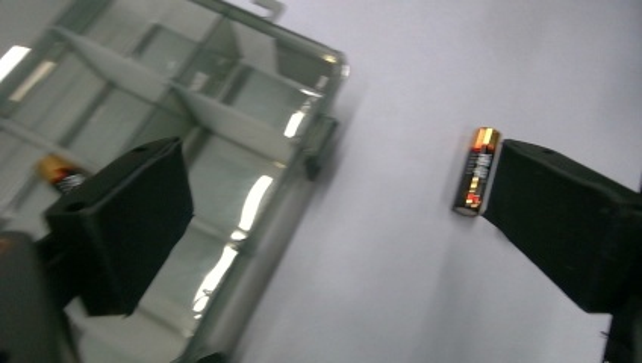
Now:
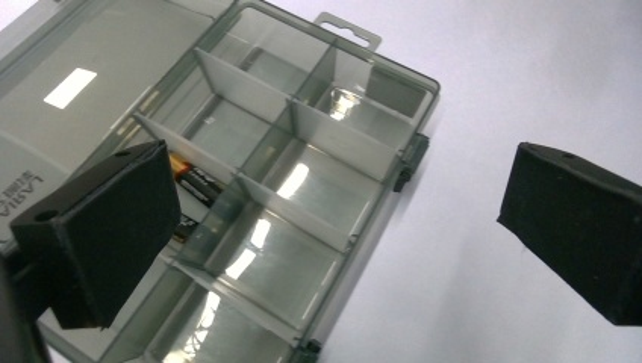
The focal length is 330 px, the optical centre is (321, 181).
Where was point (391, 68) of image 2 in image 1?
[294, 41]
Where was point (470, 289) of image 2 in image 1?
[393, 282]
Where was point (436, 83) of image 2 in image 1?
[343, 56]
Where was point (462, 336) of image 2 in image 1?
[384, 333]
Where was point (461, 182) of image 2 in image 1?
[385, 164]
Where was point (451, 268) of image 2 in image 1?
[374, 260]
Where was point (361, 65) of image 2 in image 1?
[265, 39]
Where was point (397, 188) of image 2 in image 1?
[310, 176]
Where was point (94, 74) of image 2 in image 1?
out of view
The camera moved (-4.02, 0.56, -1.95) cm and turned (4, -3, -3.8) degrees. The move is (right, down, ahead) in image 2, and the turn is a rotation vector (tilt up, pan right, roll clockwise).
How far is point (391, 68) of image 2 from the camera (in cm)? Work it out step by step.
In image 1: (294, 41)
Lens distortion: small
Without the rotation = (294, 41) rotated by (-4, 3, 3.8) degrees = (320, 67)
Disparity in x = 320 - 391 = -71 px
Pixels from centre = 320 - 321 = -1 px
Depth = (focal length · move right - pixels from centre · move ahead) / disparity = (330 · (-4.02) - (-1) · (-1.95)) / (-71) = (-1326.6 - 1.95) / (-71) = -1328.55 / (-71) = 18.7 cm
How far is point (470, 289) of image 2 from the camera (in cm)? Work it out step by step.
In image 1: (393, 282)
Lens distortion: small
Without the rotation = (393, 282) rotated by (-4, 3, 3.8) degrees = (405, 315)
Disparity in x = 405 - 470 = -65 px
Pixels from centre = 405 - 321 = 84 px
Depth = (focal length · move right - pixels from centre · move ahead) / disparity = (330 · (-4.02) - 84 · (-1.95)) / (-65) = (-1326.6 - (-163.8)) / (-65) = -1162.8 / (-65) = 17.9 cm
